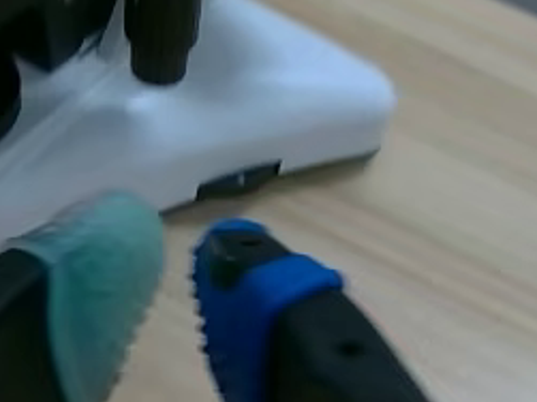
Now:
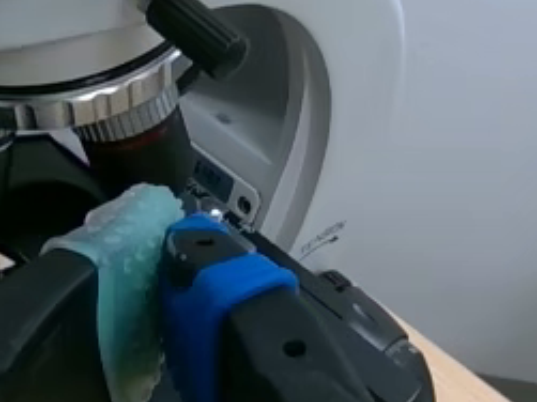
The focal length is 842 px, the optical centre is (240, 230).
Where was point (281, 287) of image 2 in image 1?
on the gripper
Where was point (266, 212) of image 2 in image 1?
out of view
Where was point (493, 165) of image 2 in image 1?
out of view
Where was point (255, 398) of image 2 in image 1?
on the gripper
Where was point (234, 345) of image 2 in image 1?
on the gripper
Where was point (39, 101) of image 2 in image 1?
out of view
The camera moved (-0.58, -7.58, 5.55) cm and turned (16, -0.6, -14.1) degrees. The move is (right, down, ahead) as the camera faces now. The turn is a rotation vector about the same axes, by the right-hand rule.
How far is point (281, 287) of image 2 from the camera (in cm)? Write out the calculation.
Match in image 1: it moves with the camera, so can't triangulate
Depth by eye: about 10.5 cm
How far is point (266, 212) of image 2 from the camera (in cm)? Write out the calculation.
Match in image 1: out of view, so can't triangulate
Depth by eye: about 25.3 cm
